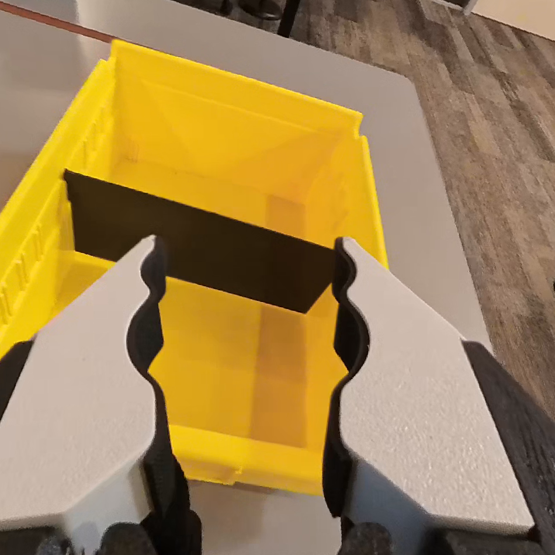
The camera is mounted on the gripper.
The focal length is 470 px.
In this image, which is closer: the black divider at column 205, row 242 or the empty yellow bin at column 17, row 278?
a) the black divider
b) the empty yellow bin
Answer: b
For this photo, is pixel column 309, row 155 or pixel column 413, row 322 closer to the camera?
a) pixel column 309, row 155
b) pixel column 413, row 322
Answer: b
Answer this for the image: pixel column 299, row 363 closer to the camera than pixel column 381, row 272?
a) Yes
b) No
Answer: b
